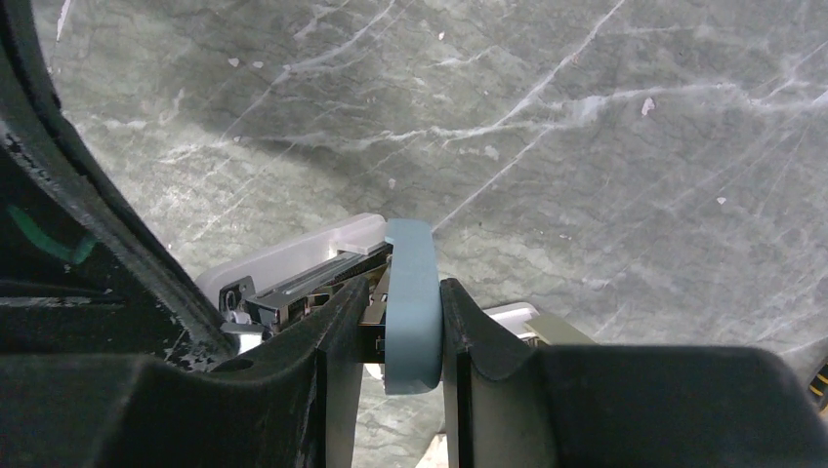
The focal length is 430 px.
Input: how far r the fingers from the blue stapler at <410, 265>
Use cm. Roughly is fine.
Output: 1
